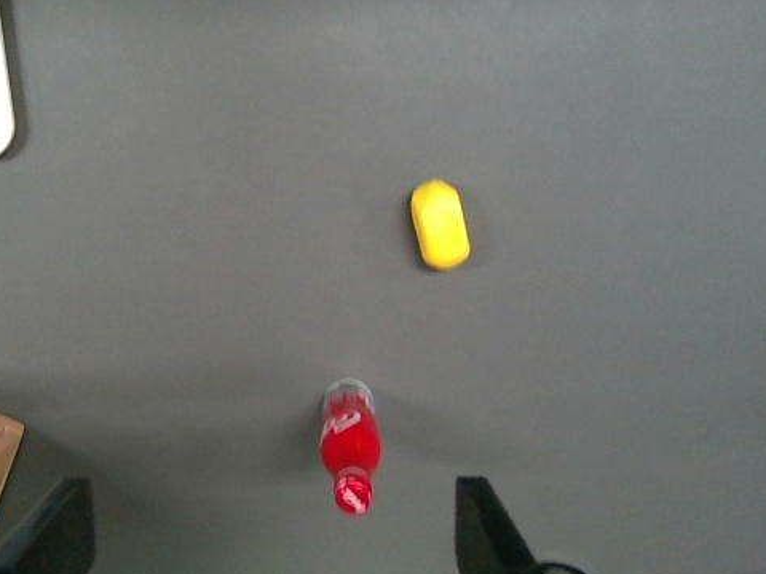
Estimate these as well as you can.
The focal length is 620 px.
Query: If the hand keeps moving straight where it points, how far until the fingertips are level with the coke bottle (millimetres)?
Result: 329 mm.
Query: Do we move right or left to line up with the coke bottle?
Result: Right.
